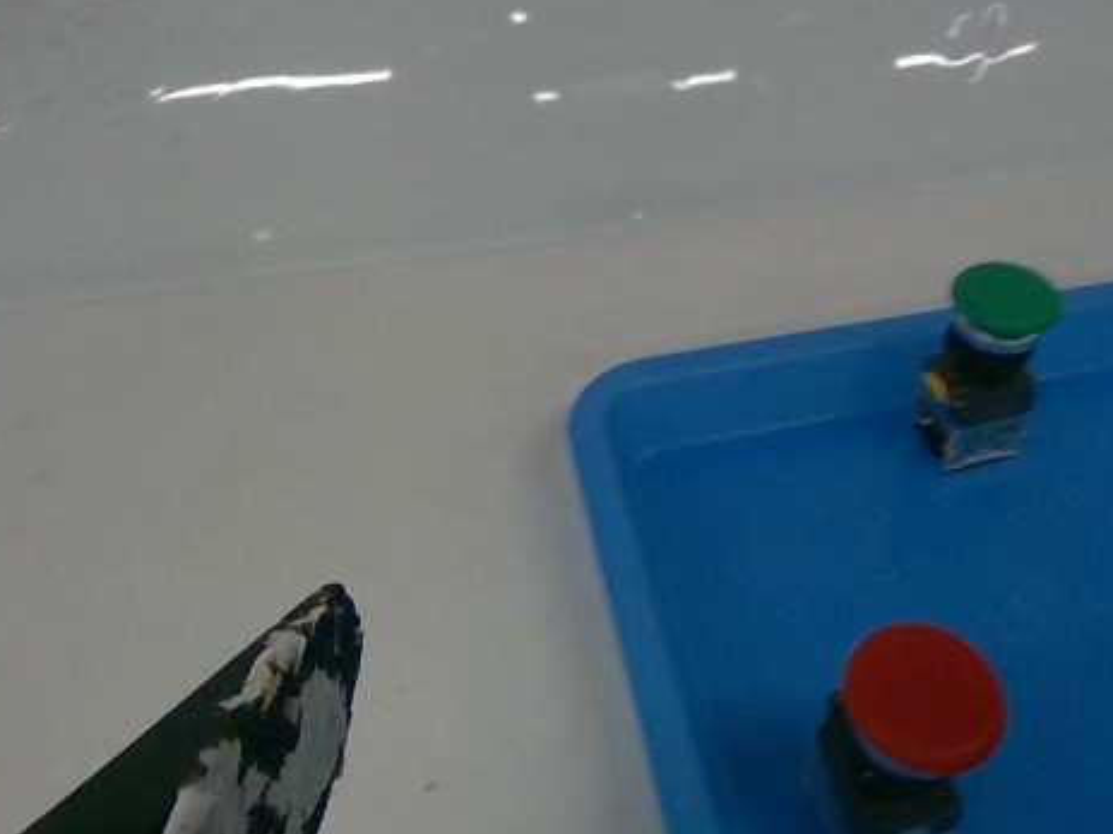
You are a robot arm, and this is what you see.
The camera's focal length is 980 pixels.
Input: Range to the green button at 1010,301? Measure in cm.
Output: approx. 34 centimeters
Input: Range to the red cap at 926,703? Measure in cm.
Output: approx. 23 centimeters
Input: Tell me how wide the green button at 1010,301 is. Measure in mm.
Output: approx. 37 millimeters
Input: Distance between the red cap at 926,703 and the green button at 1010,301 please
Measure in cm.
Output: approx. 16 centimeters
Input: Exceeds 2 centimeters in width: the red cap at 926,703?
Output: yes
